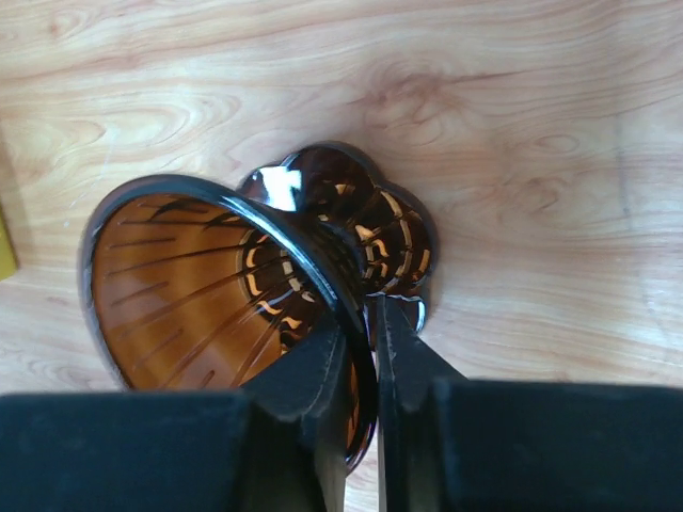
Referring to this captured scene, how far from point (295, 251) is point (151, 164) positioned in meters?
0.160

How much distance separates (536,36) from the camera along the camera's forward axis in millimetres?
140

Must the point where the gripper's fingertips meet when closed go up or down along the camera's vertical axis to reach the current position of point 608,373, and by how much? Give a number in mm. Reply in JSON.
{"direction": "down", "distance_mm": 27}

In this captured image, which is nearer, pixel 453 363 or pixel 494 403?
pixel 494 403

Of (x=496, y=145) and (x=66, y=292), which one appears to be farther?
(x=66, y=292)

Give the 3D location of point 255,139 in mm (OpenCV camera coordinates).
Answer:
(-38, -52, 204)

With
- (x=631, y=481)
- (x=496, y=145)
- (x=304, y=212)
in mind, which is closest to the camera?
(x=631, y=481)

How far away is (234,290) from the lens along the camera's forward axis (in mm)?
183

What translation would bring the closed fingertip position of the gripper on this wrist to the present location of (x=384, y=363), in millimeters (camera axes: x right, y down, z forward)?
(7, 4, -58)

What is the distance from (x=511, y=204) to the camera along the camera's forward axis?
0.161m

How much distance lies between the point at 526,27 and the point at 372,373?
0.117m

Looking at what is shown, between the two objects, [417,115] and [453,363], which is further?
[453,363]

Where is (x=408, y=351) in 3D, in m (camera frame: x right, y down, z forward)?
(0.014, 0.020, 0.096)

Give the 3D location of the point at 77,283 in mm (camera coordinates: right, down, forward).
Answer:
(-175, 18, 312)

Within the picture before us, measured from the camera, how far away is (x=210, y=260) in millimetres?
175

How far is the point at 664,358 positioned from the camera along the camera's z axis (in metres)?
0.155

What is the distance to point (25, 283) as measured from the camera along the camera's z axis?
0.344 metres

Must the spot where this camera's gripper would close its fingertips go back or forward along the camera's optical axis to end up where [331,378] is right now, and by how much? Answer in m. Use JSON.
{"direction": "back", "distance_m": 0.067}

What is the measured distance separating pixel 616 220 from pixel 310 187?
0.111 m

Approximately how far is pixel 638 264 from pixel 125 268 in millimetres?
174

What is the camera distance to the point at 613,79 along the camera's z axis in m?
0.134

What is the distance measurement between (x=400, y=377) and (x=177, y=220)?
0.344 feet

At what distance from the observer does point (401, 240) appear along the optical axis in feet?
0.574

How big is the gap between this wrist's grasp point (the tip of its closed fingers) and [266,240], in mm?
49

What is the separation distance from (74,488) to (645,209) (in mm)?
163

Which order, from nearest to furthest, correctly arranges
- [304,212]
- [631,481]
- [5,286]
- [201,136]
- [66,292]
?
[631,481]
[304,212]
[201,136]
[66,292]
[5,286]

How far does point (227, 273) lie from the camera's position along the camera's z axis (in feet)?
0.591
